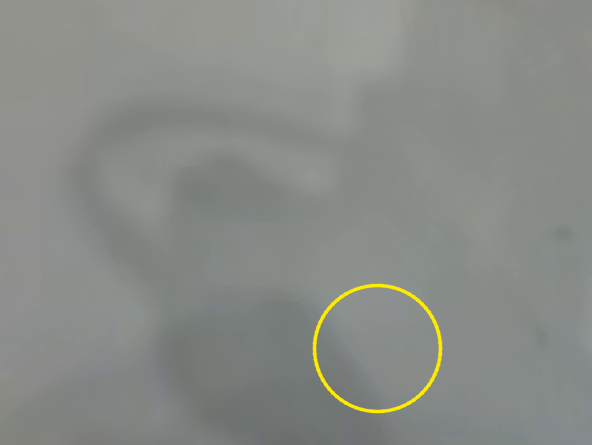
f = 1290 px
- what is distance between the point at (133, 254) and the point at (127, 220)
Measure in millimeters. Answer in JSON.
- {"estimate_mm": 8}
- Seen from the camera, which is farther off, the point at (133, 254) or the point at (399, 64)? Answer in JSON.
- {"estimate": "point at (399, 64)"}
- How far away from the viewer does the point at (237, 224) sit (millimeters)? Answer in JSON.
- {"estimate_mm": 288}
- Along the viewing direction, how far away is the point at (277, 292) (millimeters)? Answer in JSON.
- {"estimate_mm": 283}
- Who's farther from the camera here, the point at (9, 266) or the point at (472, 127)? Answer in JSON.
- {"estimate": "point at (472, 127)"}
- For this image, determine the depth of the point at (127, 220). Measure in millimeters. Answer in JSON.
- {"estimate_mm": 280}
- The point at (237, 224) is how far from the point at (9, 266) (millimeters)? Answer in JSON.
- {"estimate_mm": 50}
